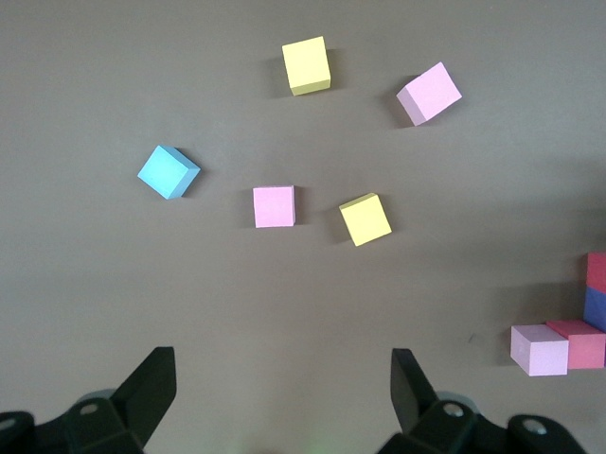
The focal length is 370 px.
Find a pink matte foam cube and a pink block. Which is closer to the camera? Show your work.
Pink matte foam cube: pixel (432, 92), depth ≈ 53.0 cm
Pink block: pixel (588, 340), depth ≈ 59.3 cm
Comparison: 53.0 < 59.3
Closer to the camera: pink matte foam cube
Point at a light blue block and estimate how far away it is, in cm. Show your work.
Location: (169, 172)
Endpoints: (149, 158), (188, 187)
Apparent size = sqrt((188 - 149)^2 + (187 - 158)^2) = 49 px
Actual size ≈ 7.4 cm
Depth = focal length * actual size / apparent size = 370 * 7.4 / 49 = 55.9 cm
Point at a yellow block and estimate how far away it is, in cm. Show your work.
Location: (306, 61)
Endpoints: (287, 70), (327, 62)
Apparent size = sqrt((327 - 287)^2 + (70 - 62)^2) = 41 px
Actual size ≈ 5.9 cm
Depth = focal length * actual size / apparent size = 370 * 5.9 / 41 = 53.2 cm
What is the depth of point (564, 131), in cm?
59.3
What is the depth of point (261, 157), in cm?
61.9
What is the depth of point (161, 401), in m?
0.138
